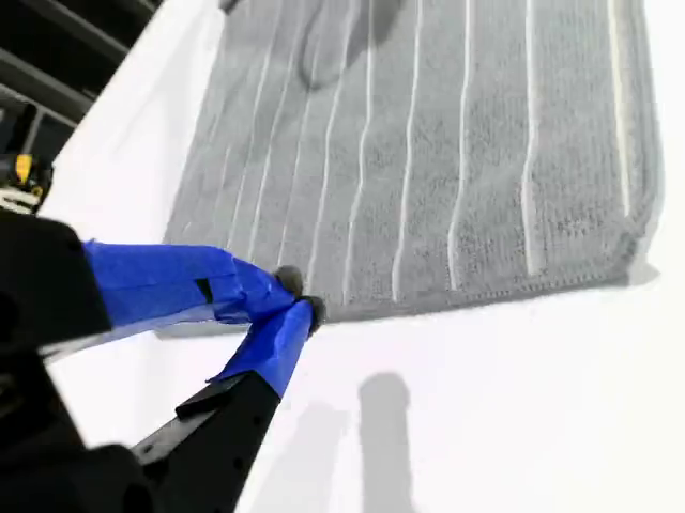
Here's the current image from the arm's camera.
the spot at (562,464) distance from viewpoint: 11.8 cm
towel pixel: (428,160)
